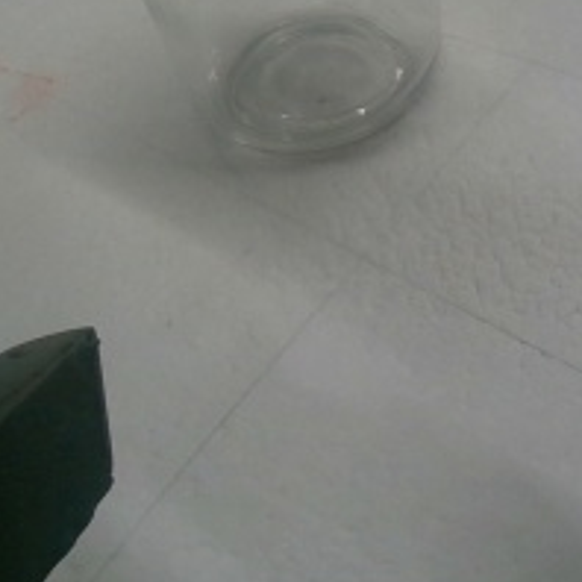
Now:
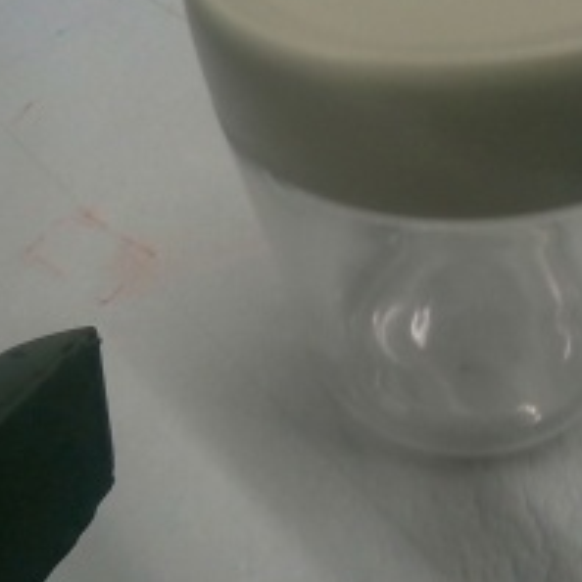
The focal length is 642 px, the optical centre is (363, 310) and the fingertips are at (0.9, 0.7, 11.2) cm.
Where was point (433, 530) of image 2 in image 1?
[301, 206]
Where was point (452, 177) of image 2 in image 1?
out of view
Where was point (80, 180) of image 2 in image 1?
out of view
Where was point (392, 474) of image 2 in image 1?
[266, 178]
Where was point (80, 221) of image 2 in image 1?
out of view
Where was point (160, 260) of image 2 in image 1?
[58, 84]
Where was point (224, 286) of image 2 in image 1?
[117, 90]
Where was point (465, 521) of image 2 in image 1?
[326, 197]
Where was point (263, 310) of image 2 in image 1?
[151, 99]
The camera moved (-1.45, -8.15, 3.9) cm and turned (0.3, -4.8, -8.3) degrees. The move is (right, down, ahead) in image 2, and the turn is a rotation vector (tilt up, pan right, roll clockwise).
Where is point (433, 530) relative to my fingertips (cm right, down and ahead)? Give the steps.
Match in image 1: (301, 206)
Lens distortion: small
With the camera's turn undone = (301, 206) rotated by (-0.3, 4.8, 8.3) degrees = (370, 206)
Parallax in y = 206 - 530 = -324 px
Pixels from centre = 206 - 310 = -104 px
Depth = (focal length · move down - pixels from centre · move ahead) / parallax = (642 · (-8.15) - (-104) · 3.9) / (-324) = (-5232.3 - (-405.6)) / (-324) = -4826.7 / (-324) = 14.9 cm
Right of the camera = (x - centre x) · depth / focal length = (433 - 363) · 14.9 / 642 = 1.6 cm
Down from the camera = (y - centre y) · depth / focal length = (530 - 310) · 14.9 / 642 = 5.1 cm
From the fingertips = (right, down, depth) - fingertips = (1.6, 5.1, 14.9) - (0.9, 0.7, 11.2) = (0.7, 4.4, 3.7) cm
Between the fingers? no
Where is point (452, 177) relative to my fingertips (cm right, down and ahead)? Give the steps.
Match in image 1: out of view, so can't triangulate
Estimated depth ≈ 13.8 cm
Right of the camera = (x - centre x) · depth / focal length = (452 - 363) · 13.8 / 642 = 1.9 cm
Down from the camera = (y - centre y) · depth / focal length = (177 - 310) · 13.8 / 642 = -2.9 cm
From the fingertips = (right, down, depth) - fingertips = (1.9, -2.9, 13.8) - (0.9, 0.7, 11.2) = (1.0, -3.6, 2.6) cm
Between the fingers? no
